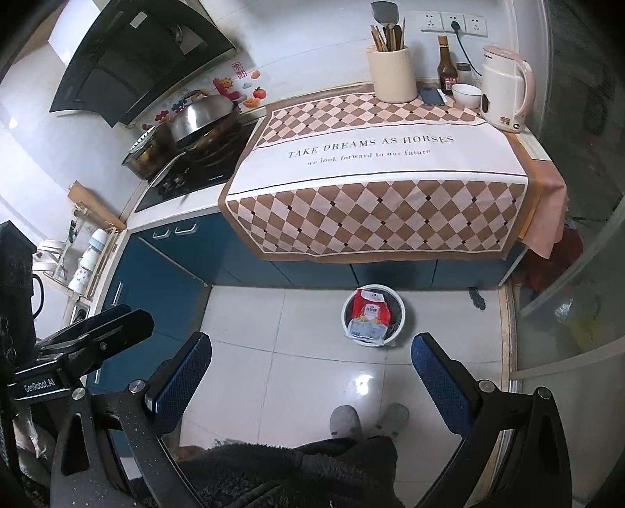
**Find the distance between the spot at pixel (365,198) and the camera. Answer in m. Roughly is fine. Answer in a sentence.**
Measured from the camera, the spot at pixel (365,198) is 0.53 meters away.

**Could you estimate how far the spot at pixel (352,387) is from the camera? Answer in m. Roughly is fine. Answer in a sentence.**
The depth of the spot at pixel (352,387) is 0.96 meters.

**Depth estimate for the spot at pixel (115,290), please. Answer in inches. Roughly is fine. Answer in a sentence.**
Along the camera's viewing axis, the spot at pixel (115,290) is 33 inches out.

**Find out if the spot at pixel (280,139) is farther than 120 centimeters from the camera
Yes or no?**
No.

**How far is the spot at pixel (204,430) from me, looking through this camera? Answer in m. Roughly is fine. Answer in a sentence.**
The depth of the spot at pixel (204,430) is 1.07 meters.

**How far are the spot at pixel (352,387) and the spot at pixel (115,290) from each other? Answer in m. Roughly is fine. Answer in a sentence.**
As the crow flies, the spot at pixel (352,387) to the spot at pixel (115,290) is 1.18 meters.

